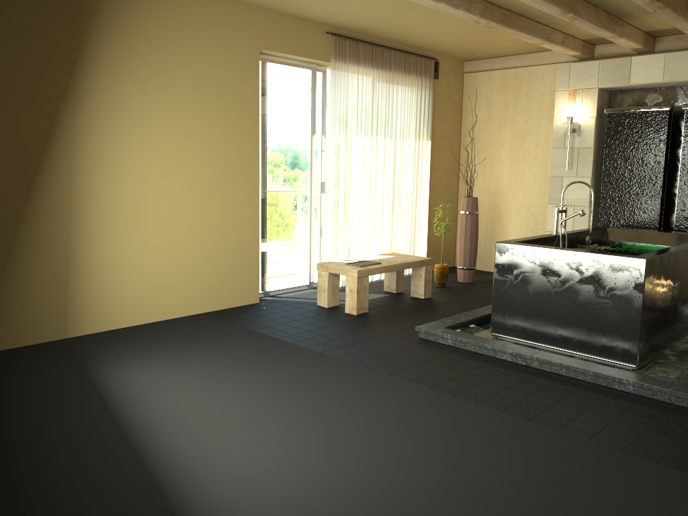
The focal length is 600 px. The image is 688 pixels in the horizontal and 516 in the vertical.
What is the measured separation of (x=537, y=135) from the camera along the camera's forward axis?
23.0ft

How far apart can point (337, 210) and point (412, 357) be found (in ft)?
8.04

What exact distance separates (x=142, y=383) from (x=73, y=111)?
2045mm

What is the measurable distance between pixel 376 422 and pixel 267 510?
0.91 meters

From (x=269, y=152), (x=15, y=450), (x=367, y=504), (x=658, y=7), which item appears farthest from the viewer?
(x=269, y=152)

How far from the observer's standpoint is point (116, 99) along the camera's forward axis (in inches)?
175

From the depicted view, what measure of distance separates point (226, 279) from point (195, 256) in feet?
1.28

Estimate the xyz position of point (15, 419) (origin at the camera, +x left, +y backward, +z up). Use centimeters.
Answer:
(164, -298, -85)

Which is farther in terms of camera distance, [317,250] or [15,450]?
[317,250]

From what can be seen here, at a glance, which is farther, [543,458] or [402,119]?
[402,119]

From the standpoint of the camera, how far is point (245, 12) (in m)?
5.17

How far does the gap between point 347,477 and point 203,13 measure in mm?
3923

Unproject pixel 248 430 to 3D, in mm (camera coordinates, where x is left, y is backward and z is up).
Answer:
(468, -2910, -886)

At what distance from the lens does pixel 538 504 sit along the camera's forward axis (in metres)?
2.32

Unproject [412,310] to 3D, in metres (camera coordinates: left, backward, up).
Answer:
(-0.63, -5.43, -0.56)

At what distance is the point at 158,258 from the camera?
4827 millimetres

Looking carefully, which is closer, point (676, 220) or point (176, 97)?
point (176, 97)

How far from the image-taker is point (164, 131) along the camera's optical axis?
187 inches

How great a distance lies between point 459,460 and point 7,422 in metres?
2.20

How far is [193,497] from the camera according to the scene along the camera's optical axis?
2.31 metres

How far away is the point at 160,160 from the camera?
15.6ft

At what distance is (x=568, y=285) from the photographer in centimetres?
411

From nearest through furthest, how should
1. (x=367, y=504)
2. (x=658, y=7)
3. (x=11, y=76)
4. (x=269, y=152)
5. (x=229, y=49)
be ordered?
(x=367, y=504), (x=11, y=76), (x=658, y=7), (x=229, y=49), (x=269, y=152)
